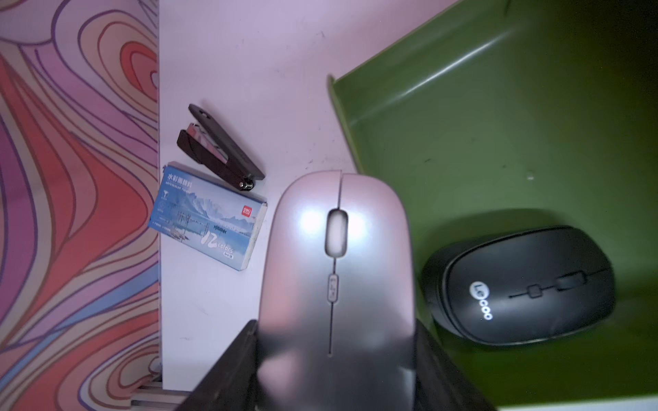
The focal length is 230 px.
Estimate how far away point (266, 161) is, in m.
0.357
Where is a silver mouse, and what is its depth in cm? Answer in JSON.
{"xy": [334, 240], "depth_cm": 8.5}
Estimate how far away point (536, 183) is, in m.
0.148
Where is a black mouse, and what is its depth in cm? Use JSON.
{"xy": [524, 287], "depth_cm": 12.8}
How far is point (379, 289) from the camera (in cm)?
8.0
